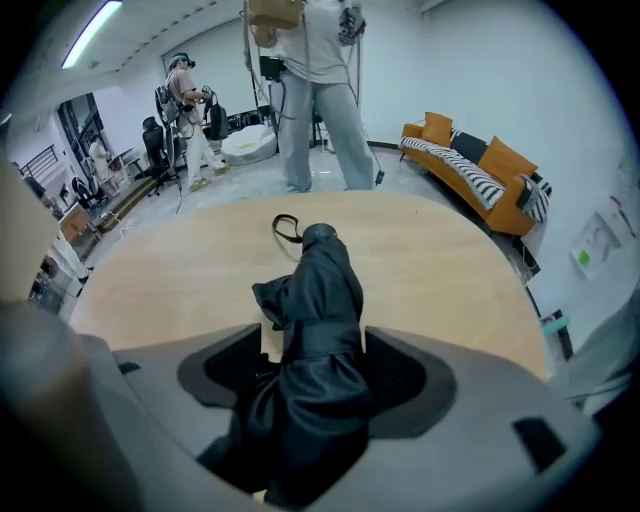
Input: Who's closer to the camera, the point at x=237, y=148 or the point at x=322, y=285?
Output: point at x=322, y=285
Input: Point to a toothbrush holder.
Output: No toothbrush holder visible
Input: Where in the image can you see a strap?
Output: x=284, y=228
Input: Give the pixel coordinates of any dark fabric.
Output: x=320, y=289
